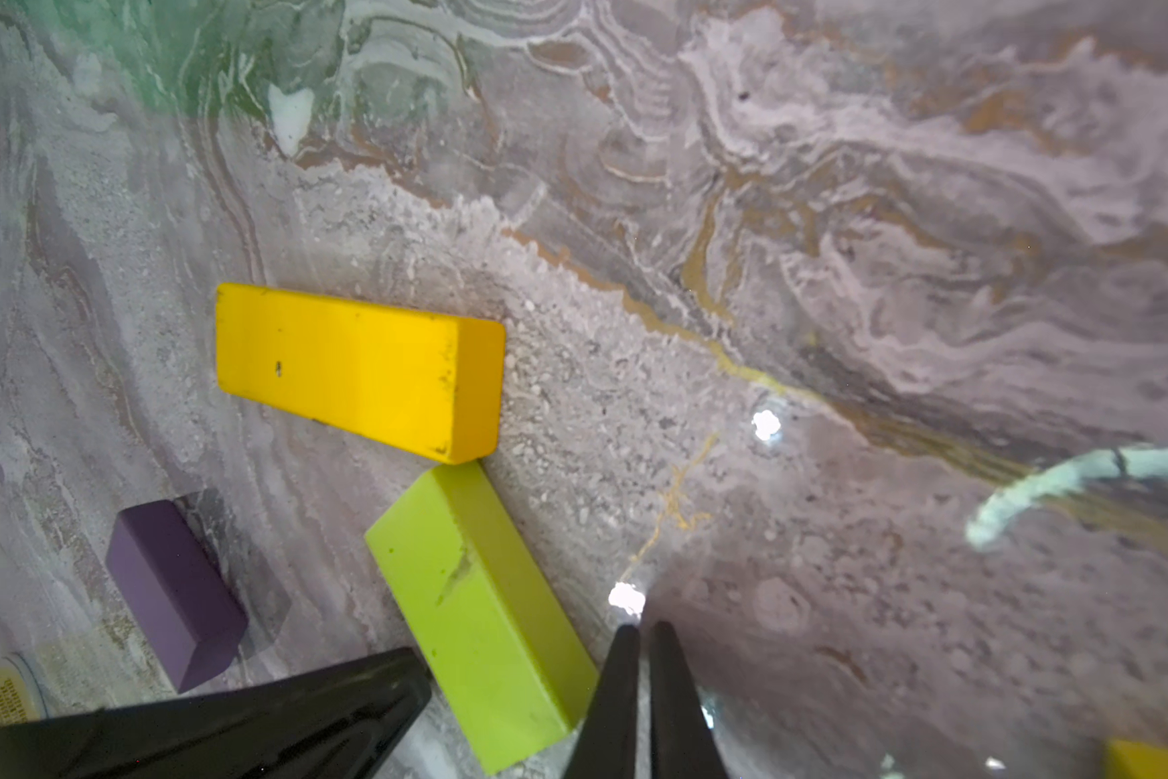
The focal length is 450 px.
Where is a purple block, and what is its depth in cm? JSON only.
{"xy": [174, 592], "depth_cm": 15.8}
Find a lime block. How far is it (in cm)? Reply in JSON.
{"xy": [482, 612], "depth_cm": 9.8}
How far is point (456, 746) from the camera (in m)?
0.13
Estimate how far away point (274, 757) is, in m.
0.10
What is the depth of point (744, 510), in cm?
8.8
